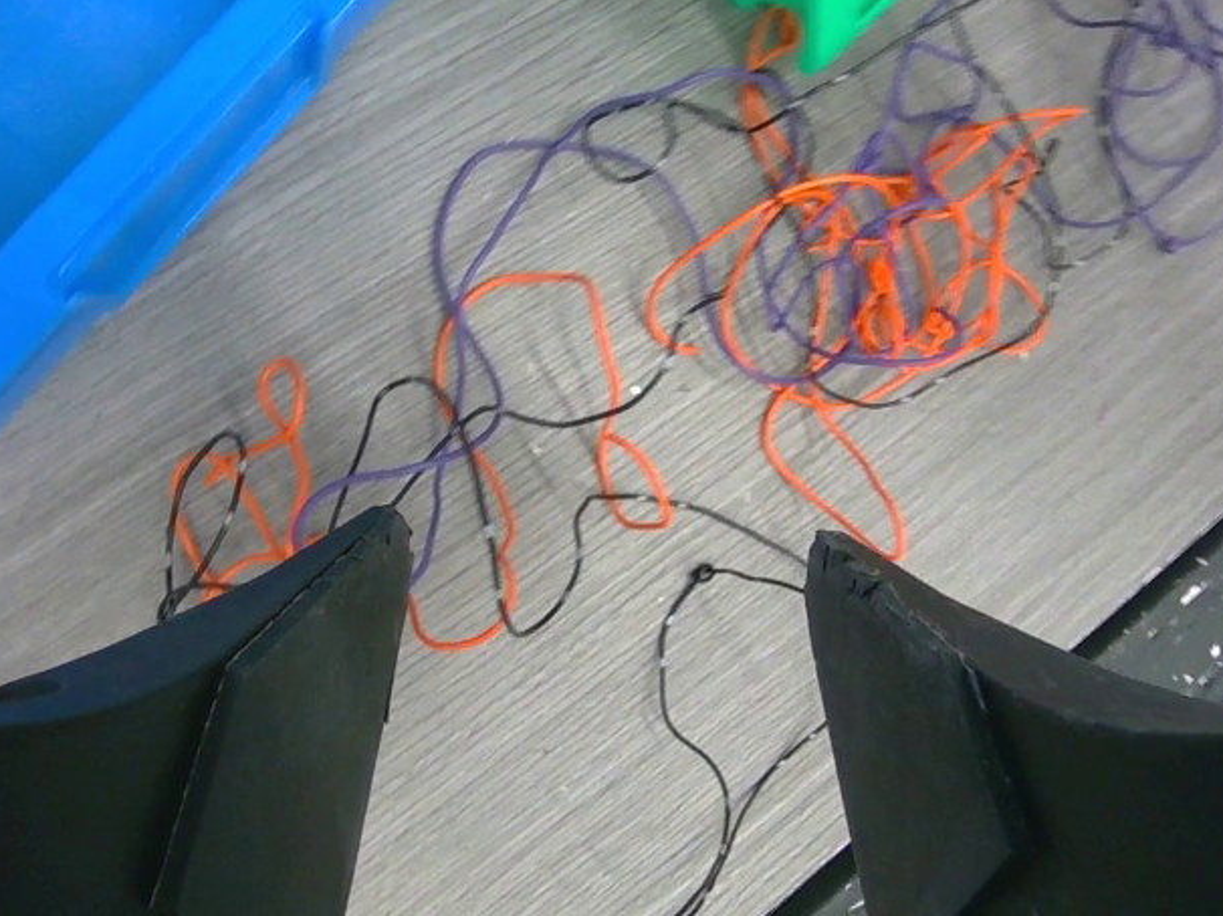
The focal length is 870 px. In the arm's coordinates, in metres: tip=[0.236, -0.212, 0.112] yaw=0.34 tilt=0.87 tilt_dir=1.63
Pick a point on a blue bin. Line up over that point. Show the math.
Blue bin: at (33, 97)
Where the gripper would land: (495, 482)
Error right in the image ≈ -0.110 m
Error up in the image ≈ 0.094 m
Image right, in the arm's axes = (cos(yaw), sin(yaw)) = (cos(0.34), sin(0.34)) = (0.943, 0.333)
Image up, in the arm's axes = (-sin(yaw), cos(yaw)) = (-0.333, 0.943)
Move = error right · image right + error up · image up = -0.110 · (0.943, 0.333) + 0.094 · (-0.333, 0.943) = (-0.135, 0.052) m
Target = tip + move = (0.236, -0.212) + (-0.135, 0.052) = (0.101, -0.160) m
Length of the move = √((-0.135)² + 0.052²) = 0.145 m
Already lined up (within 0.02 m)? 0.145 ≥ 0.02, so no
